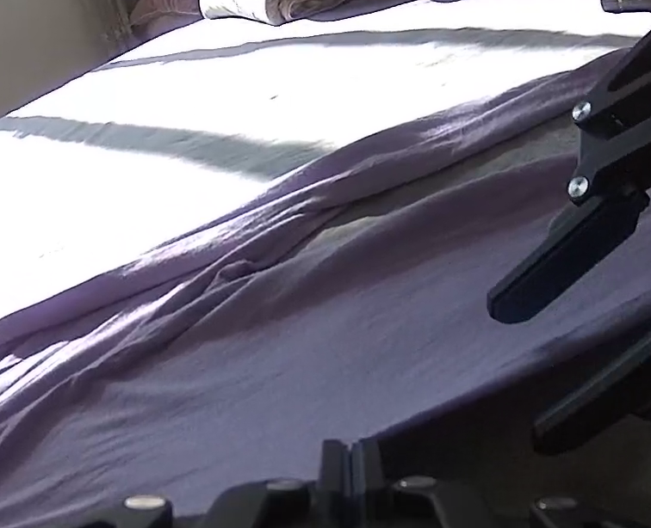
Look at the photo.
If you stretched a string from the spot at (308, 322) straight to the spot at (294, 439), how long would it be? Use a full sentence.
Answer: Taking depth into account, the spot at (308, 322) and the spot at (294, 439) are 0.072 meters apart.
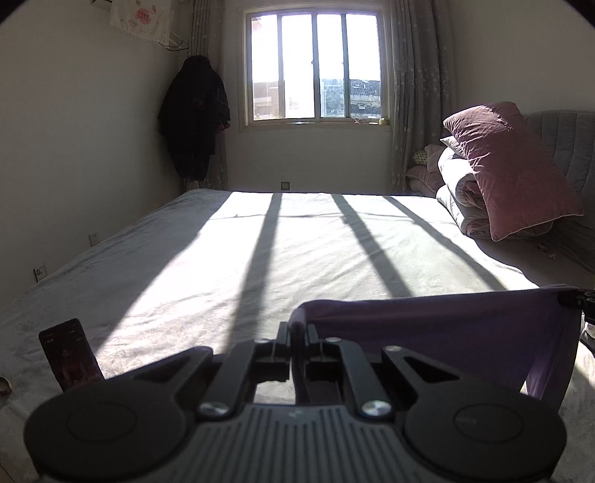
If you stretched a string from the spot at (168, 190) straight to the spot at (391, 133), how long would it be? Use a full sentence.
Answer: Taking depth into account, the spot at (168, 190) and the spot at (391, 133) are 2.136 meters apart.
